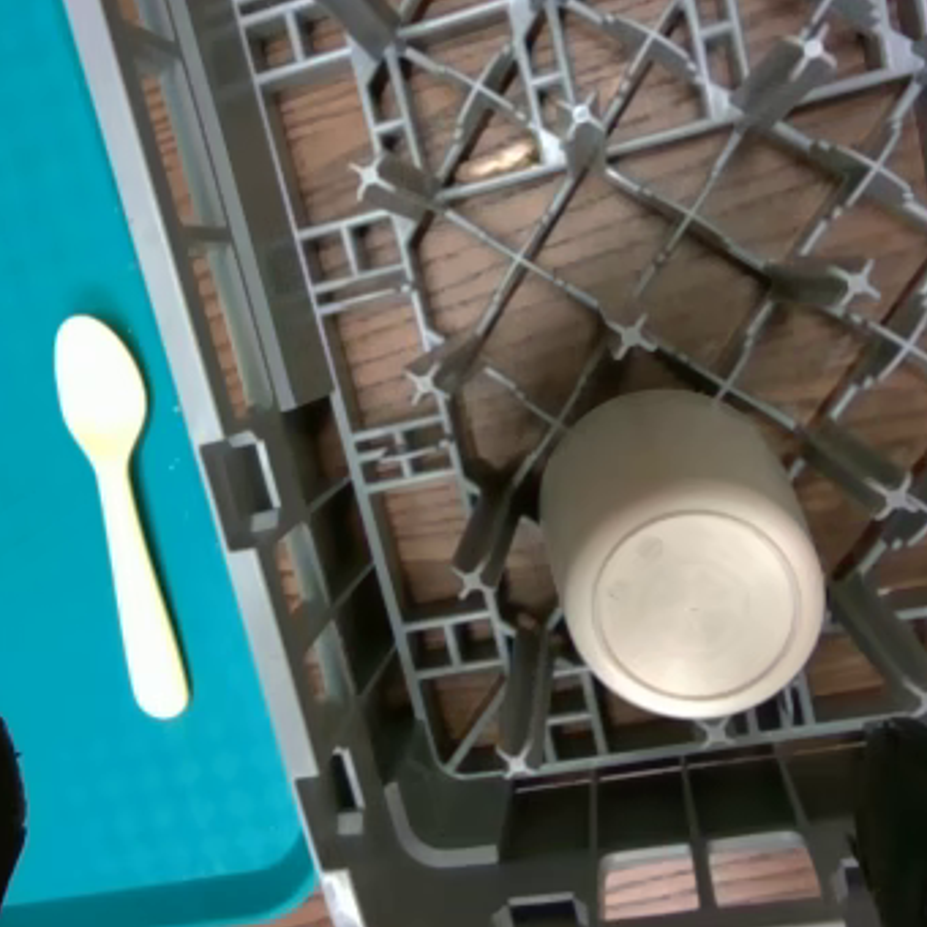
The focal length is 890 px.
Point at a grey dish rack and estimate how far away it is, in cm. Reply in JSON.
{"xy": [478, 802], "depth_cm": 31.1}
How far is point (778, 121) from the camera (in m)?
0.258
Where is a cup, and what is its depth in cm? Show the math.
Location: (691, 582)
Edge pixels: (560, 594), (800, 514)
Size in the image = sqrt((800 - 560)^2 + (594 - 514)^2) = 253 px
Actual size ≈ 5.6 cm
Distance from the camera = focal length * actual size / size in the image = 890 * 5.6 / 253 = 19.7 cm
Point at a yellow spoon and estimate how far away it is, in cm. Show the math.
Location: (102, 393)
Edge pixels: (86, 317), (167, 718)
Size in the image = sqrt((167 - 86)^2 + (718 - 317)^2) = 409 px
Actual size ≈ 15.9 cm
Distance from the camera = focal length * actual size / size in the image = 890 * 15.9 / 409 = 34.6 cm
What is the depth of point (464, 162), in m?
0.295
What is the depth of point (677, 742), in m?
0.308
